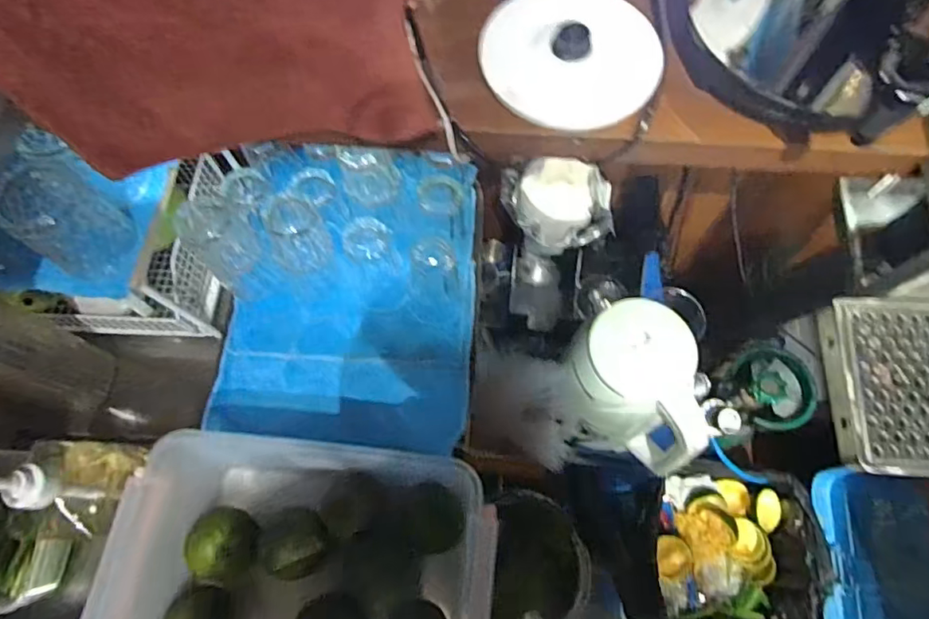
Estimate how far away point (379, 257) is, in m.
0.683
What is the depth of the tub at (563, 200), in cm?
80.0
